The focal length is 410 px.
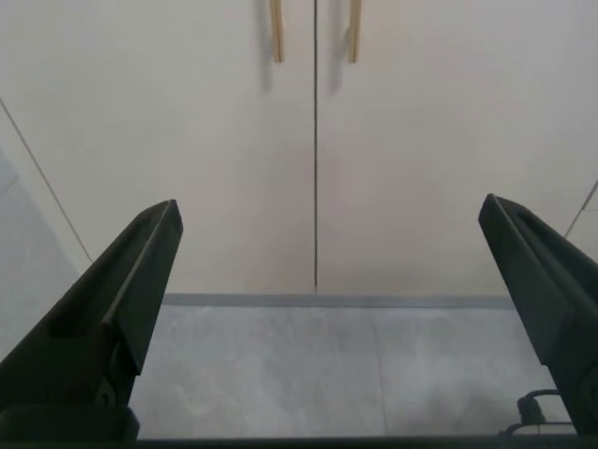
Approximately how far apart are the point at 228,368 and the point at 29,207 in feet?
1.45

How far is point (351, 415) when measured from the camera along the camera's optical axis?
0.70 metres

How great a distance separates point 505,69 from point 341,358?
0.57 m

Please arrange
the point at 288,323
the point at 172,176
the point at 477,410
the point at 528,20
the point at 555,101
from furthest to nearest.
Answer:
the point at 288,323 → the point at 477,410 → the point at 172,176 → the point at 555,101 → the point at 528,20

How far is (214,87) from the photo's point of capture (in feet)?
1.59

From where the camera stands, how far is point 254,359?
778mm

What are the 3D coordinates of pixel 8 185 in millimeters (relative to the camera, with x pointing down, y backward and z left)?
(-56, -567, 416)

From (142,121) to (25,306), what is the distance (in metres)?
0.34

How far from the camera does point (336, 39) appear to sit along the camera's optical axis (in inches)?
17.26

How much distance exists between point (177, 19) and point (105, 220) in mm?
356

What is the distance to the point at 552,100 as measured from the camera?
47.5cm

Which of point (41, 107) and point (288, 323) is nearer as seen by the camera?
point (41, 107)

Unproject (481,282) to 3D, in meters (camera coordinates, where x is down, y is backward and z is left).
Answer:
(0.104, -0.714, -0.330)

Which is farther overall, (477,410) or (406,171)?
(477,410)

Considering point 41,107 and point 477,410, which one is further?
point 477,410

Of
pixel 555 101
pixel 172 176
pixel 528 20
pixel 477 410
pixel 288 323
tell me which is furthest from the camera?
pixel 288 323

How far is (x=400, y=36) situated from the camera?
1.422ft

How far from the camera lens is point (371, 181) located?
0.57 m

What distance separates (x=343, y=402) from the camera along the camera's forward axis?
71.8cm

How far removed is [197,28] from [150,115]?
0.13 m

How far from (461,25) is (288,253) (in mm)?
419

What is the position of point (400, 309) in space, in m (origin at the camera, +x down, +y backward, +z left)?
(0.180, -0.839, -0.214)

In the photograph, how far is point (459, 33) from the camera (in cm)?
42.8
